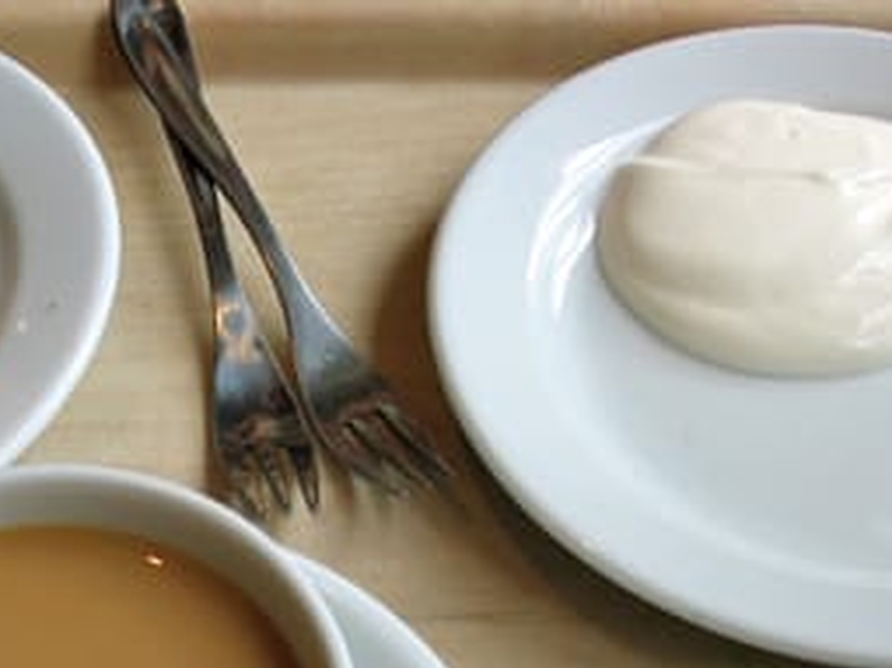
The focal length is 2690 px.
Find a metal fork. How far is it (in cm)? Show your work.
Position in the image: (246, 375)
Edges: (173, 134), (281, 508)
Size in pixels = √((281 - 173)² + (508 - 134)²) = 389 px
Real size ≈ 7.4 cm
Distance = focal length · real size / size in pixels = 2690 · 7.4 / 389 = 51.2 cm
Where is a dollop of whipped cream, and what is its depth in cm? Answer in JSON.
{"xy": [806, 236], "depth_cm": 51.6}
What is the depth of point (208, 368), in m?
0.52
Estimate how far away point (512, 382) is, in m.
0.50
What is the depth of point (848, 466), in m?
0.49
